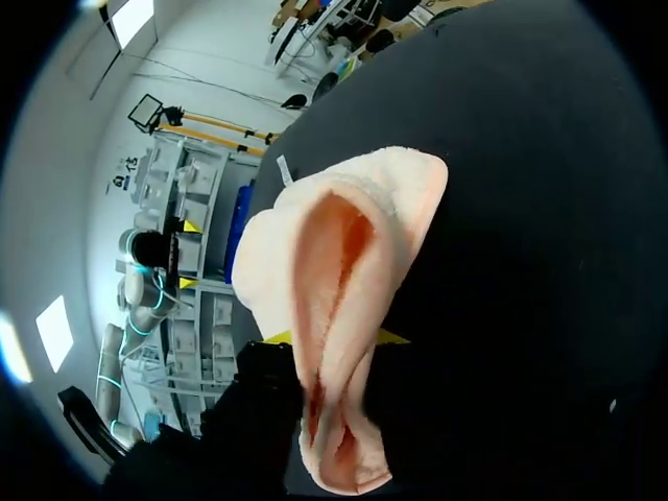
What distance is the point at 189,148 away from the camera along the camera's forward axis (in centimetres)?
153.5

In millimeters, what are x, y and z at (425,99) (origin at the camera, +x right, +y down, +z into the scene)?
(64, -111, 127)

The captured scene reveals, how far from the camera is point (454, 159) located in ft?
0.350

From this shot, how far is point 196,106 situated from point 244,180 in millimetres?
975

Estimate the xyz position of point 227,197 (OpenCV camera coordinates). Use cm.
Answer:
(-107.5, -48.7, 187.2)

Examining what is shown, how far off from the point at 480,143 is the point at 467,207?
0.126 feet

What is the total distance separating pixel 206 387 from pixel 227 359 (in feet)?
1.704

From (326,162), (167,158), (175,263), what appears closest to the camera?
(326,162)

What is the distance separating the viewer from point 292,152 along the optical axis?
38.5 centimetres

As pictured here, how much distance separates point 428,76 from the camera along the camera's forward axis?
124 millimetres

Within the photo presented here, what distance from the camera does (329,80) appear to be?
1223mm

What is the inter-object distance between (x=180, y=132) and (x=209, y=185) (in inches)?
24.89

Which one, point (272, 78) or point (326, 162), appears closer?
point (326, 162)

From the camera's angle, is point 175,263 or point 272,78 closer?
point 175,263

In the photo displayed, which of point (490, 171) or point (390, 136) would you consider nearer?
point (490, 171)

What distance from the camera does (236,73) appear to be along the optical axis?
1563 millimetres

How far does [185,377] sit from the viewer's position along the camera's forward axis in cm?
171.5

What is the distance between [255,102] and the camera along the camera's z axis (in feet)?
5.816

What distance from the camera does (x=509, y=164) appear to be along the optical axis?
0.256 feet

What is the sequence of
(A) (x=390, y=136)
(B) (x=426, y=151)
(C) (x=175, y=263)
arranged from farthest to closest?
1. (C) (x=175, y=263)
2. (A) (x=390, y=136)
3. (B) (x=426, y=151)

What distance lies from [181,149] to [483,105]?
7.100 ft

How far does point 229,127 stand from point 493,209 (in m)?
2.267

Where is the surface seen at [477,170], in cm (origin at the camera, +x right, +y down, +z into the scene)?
(7.3, -4.1, 9.4)
